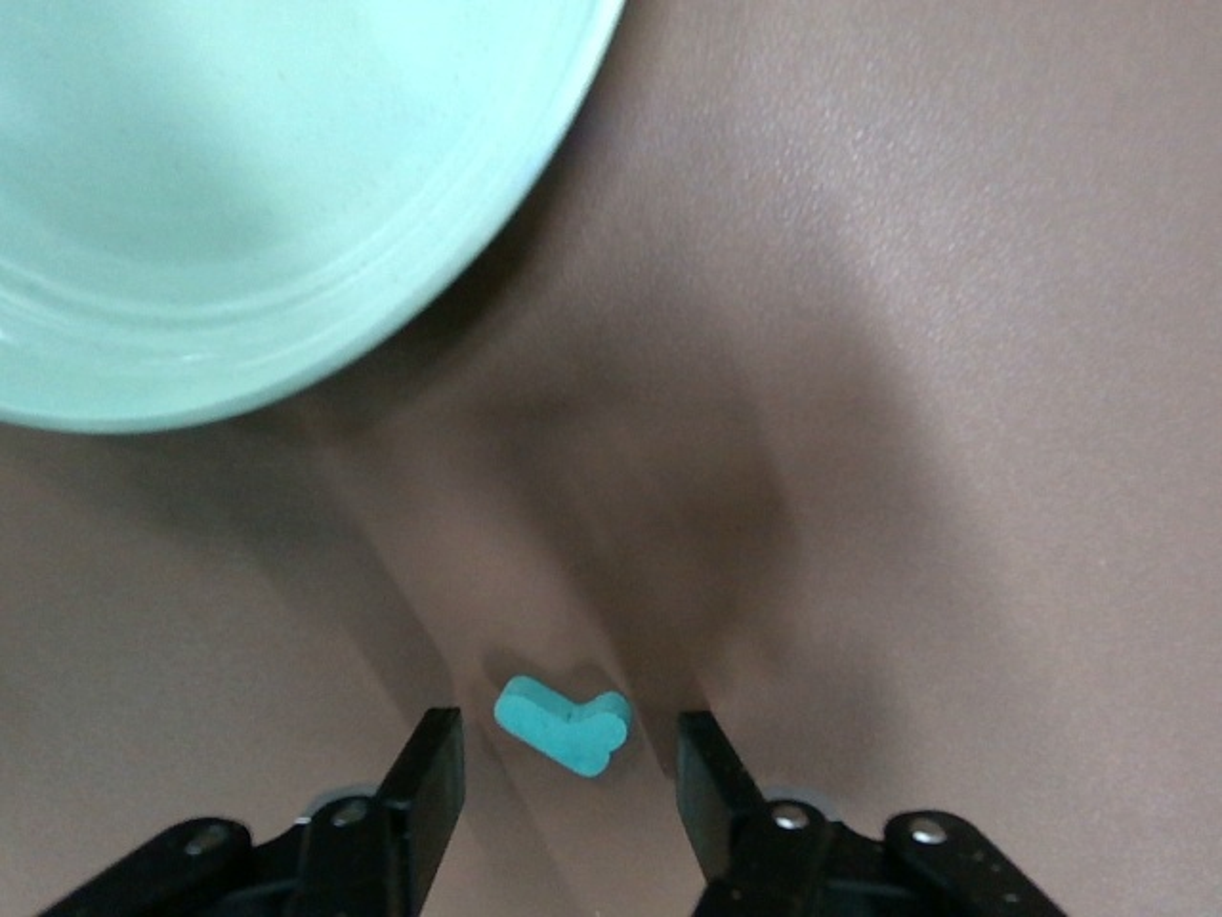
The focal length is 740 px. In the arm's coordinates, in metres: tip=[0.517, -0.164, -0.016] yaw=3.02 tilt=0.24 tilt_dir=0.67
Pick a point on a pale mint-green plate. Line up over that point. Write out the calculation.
Pale mint-green plate: at (249, 182)
Where the gripper would land: (570, 746)
Error right in the picture ≈ -0.055 m
Error up in the picture ≈ 0.119 m
Picture right, in the arm's axes = (cos(yaw), sin(yaw)) = (cos(3.02), sin(3.02)) = (-0.993, 0.121)
Picture up, in the arm's axes = (-sin(yaw), cos(yaw)) = (-0.121, -0.993)
Move = error right * picture right + error up * picture up = -0.055 * (-0.993, 0.121) + 0.119 * (-0.121, -0.993) = (0.040, -0.125) m
New position = tip + move = (0.517, -0.164) + (0.040, -0.125) = (0.557, -0.289) m
Distance to move = sqrt(0.040^2 + (-0.125)^2) = 0.131 m
Lined up before moving (within 0.02 m)? 0.131 >= 0.02, so no
